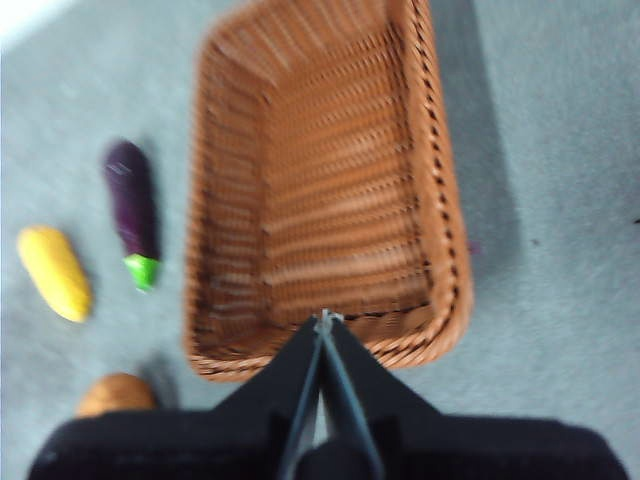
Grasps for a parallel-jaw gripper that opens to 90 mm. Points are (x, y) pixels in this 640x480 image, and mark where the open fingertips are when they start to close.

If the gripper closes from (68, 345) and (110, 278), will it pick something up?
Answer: No

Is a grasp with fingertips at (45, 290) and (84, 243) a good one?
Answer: Yes

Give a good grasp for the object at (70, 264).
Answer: [[54, 322], [95, 259]]

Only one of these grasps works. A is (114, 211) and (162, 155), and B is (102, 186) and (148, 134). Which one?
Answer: A

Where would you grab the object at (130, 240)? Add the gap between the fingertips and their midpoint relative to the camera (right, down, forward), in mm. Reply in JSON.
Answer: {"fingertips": [[118, 248], [171, 222]], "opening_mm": 72, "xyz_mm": [-178, -3, 438]}

